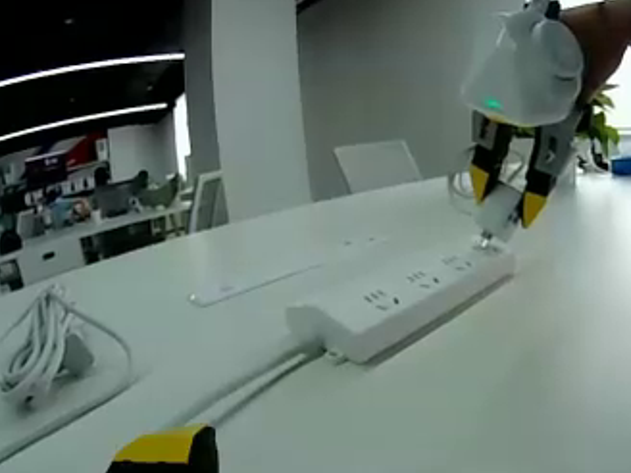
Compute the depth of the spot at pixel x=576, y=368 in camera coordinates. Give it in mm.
187 mm
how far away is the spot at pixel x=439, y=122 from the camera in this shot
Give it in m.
2.769 m
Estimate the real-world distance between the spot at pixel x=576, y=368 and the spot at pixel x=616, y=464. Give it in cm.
8.2 cm
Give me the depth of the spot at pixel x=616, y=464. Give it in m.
0.113 m
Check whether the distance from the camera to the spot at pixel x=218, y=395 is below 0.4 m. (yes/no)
yes
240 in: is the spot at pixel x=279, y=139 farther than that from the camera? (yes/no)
no
